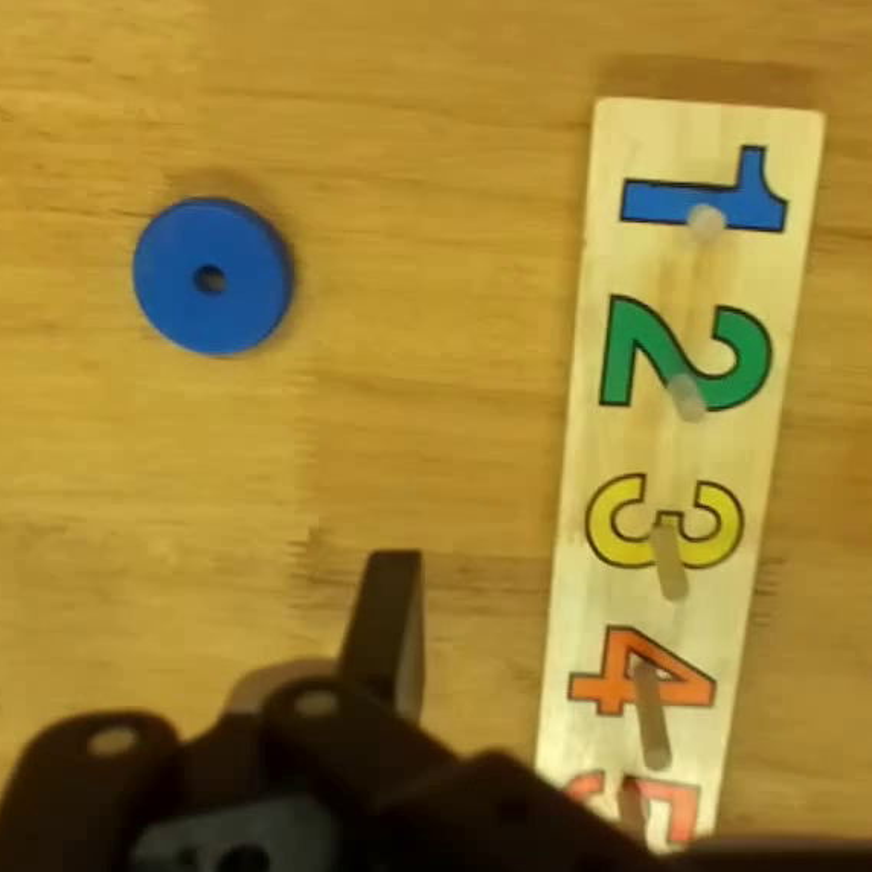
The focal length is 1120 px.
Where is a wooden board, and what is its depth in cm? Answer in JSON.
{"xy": [691, 281], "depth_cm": 27.8}
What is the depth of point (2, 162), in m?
0.270
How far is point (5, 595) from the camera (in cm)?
31.1
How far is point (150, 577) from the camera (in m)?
0.309
